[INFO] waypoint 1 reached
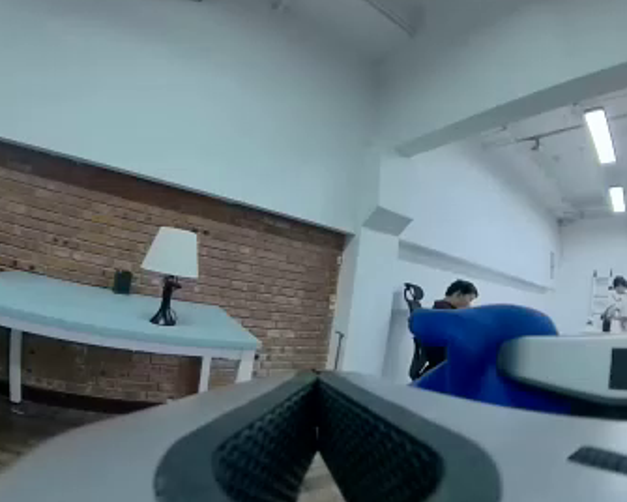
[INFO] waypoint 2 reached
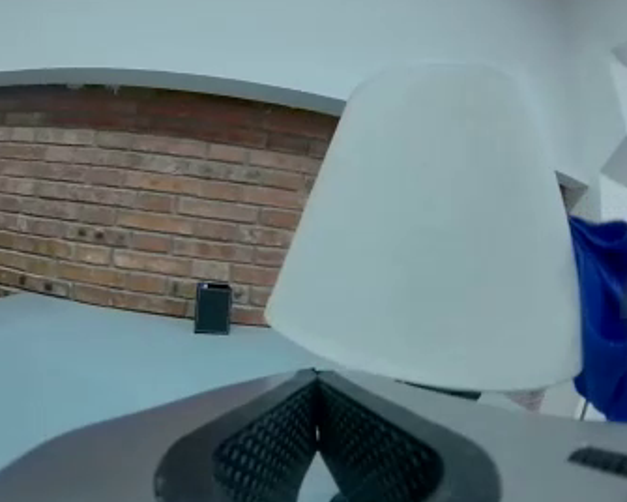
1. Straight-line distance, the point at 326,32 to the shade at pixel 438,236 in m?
Best guess: 0.90 meters.
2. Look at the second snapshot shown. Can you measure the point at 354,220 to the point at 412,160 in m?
It's about 0.04 meters.
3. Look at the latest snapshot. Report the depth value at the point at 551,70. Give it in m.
The camera is 0.94 meters from the point at 551,70.
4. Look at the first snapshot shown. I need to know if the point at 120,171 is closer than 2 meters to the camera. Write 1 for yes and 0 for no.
1
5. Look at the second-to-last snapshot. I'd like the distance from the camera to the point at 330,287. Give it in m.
Estimated at 2.23 meters.
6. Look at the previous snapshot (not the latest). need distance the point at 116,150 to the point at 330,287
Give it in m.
Roughly 1.74 meters in a straight line.
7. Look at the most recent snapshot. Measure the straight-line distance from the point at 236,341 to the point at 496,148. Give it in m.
About 0.69 meters apart.
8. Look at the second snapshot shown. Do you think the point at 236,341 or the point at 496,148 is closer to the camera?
It's the point at 496,148.
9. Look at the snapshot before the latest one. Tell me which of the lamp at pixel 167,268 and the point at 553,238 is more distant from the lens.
The point at 553,238 is farther.
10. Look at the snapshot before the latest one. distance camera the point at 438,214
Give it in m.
About 2.76 meters from the camera.
